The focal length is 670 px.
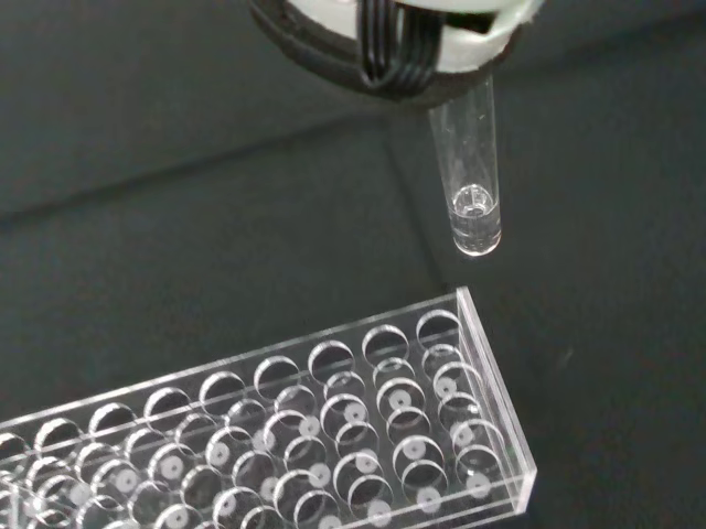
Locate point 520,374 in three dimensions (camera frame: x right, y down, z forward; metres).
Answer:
(0.083, 0.055, 0.344)

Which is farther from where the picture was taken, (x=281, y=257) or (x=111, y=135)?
(x=111, y=135)

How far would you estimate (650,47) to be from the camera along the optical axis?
443mm

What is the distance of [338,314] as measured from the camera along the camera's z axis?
0.378 m

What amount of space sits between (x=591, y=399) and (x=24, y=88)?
457 millimetres

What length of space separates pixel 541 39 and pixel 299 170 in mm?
189

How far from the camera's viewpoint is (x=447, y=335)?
35.7 cm

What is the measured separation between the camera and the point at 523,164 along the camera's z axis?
1.349 ft

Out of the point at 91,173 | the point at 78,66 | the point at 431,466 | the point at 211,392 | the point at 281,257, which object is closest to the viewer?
the point at 431,466

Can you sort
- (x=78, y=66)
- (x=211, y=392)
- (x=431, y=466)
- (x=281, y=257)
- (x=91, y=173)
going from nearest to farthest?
(x=431, y=466), (x=211, y=392), (x=281, y=257), (x=91, y=173), (x=78, y=66)

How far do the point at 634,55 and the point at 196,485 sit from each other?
37.3 centimetres

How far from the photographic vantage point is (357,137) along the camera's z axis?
443 millimetres

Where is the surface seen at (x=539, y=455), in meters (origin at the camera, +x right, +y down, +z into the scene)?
(0.087, 0.091, 0.323)

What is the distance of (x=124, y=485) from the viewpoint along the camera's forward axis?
13.42 inches

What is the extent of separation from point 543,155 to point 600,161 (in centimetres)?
3.3

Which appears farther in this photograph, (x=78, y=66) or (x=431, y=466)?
(x=78, y=66)

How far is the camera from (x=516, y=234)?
38.6cm

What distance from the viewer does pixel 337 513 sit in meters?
0.320

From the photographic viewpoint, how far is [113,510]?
33.5cm

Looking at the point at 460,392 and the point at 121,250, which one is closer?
the point at 460,392

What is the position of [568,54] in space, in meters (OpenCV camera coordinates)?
(0.141, -0.141, 0.451)

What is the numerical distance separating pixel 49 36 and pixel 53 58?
2.9 cm

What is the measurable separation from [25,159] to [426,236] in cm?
29.1
